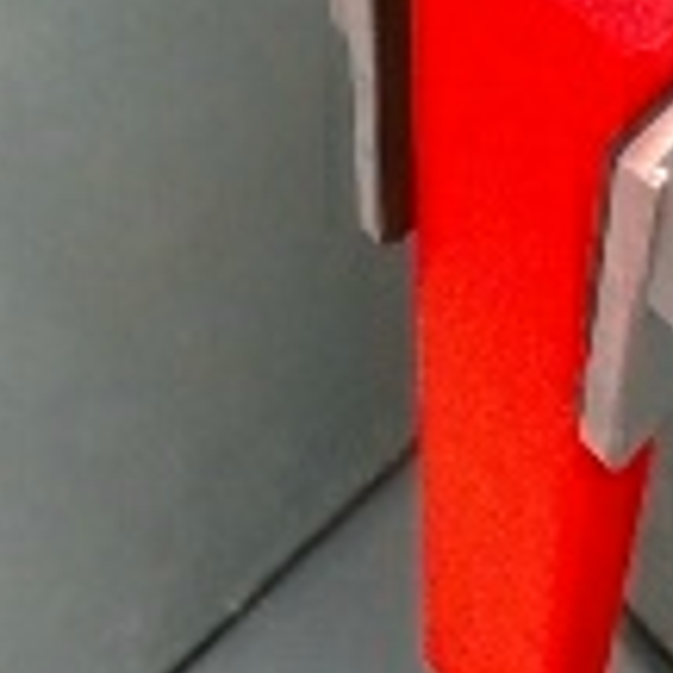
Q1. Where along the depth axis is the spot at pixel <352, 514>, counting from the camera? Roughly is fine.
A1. 392 millimetres.

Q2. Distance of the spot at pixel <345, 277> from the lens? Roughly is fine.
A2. 388 millimetres.

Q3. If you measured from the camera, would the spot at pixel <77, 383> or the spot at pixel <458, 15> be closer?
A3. The spot at pixel <458, 15>.

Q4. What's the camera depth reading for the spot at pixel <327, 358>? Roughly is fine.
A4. 384 millimetres.

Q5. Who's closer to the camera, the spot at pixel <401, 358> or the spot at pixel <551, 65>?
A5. The spot at pixel <551, 65>.

